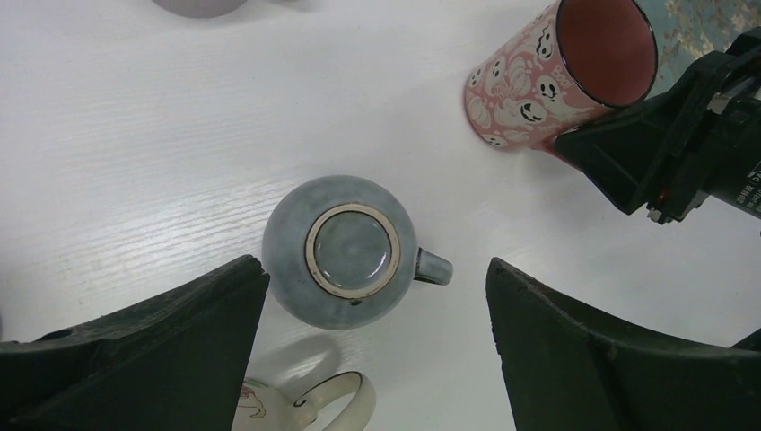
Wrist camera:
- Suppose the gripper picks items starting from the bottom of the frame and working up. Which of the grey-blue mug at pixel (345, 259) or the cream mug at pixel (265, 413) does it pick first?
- the cream mug
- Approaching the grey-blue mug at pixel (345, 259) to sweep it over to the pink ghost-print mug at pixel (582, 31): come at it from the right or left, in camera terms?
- left
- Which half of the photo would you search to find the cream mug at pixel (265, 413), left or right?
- left
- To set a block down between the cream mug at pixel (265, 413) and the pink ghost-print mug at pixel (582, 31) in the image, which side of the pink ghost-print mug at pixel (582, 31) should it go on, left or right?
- left
